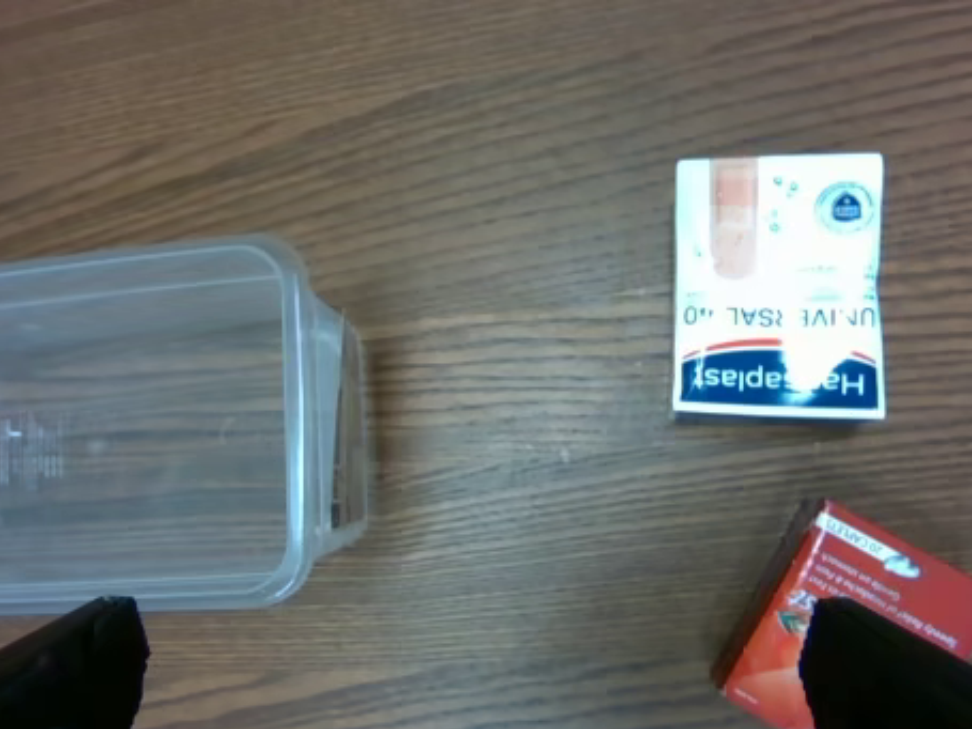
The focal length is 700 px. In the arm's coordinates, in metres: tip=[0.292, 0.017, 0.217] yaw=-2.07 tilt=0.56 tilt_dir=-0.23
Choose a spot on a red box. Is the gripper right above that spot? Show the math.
Red box: pixel (838, 556)
Where the gripper would land: (550, 513)
Gap right in the picture ~ 0.111 m
Gap up in the picture ~ -0.012 m
Picture right, in the arm's axes = (cos(yaw), sin(yaw)) = (cos(-2.07), sin(-2.07)) = (-0.479, -0.878)
Picture up, in the arm's axes = (-sin(yaw), cos(yaw)) = (0.878, -0.479)
Move = gap right * picture right + gap up * picture up = 0.111 * (-0.479, -0.878) + (-0.012) * (0.878, -0.479) = (-0.064, -0.092) m
New position = tip + move = (0.292, 0.017) + (-0.064, -0.092) = (0.228, -0.075) m
Distance to move = sqrt((-0.064)**2 + (-0.092)**2) = 0.112 m
Lined up (within 0.02 m)? 0.112 >= 0.02, so no
